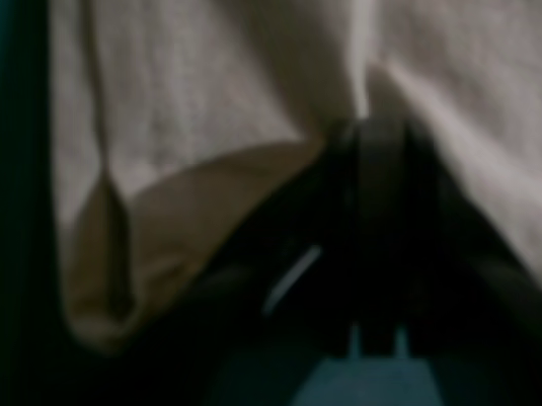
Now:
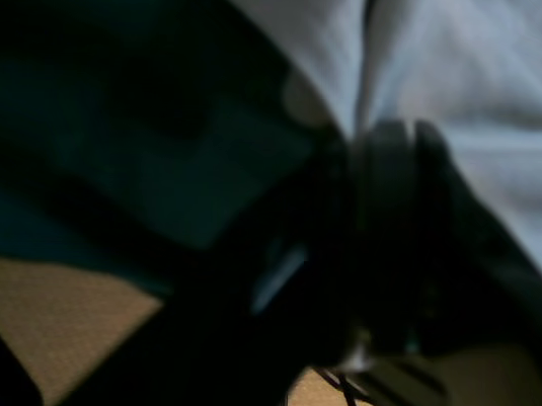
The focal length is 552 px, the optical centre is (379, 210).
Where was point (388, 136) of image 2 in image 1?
on the gripper
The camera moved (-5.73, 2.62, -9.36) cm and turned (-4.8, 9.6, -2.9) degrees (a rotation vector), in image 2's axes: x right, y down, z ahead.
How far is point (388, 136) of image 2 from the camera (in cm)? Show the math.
In image 1: it moves with the camera, so can't triangulate
Depth ≈ 11.1 cm
